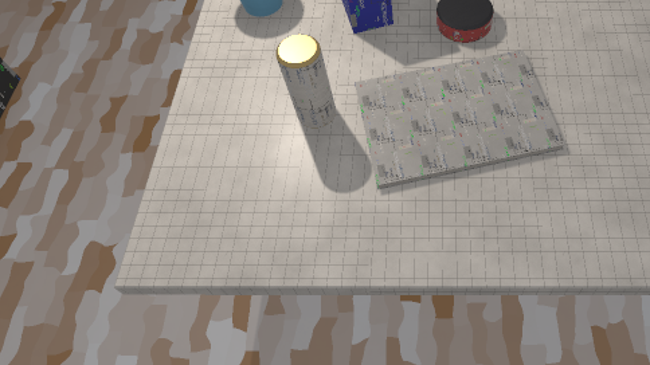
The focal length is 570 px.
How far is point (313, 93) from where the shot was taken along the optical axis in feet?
2.357

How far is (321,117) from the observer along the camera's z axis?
764 millimetres

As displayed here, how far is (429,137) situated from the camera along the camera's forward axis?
73.8 cm

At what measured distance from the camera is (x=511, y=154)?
0.704 meters

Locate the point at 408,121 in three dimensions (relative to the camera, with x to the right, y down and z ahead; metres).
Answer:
(0.112, -0.081, 0.755)

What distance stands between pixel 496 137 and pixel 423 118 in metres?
0.101

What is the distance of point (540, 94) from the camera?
2.430 ft

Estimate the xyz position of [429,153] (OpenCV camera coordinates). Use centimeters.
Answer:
(13.4, -3.7, 72.6)

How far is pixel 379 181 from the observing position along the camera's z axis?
719 mm

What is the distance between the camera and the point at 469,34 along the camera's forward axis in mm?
798

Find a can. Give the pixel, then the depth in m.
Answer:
(306, 79), 0.694 m

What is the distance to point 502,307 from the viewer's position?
134.2 centimetres

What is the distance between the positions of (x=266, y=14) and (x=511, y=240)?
51.5cm
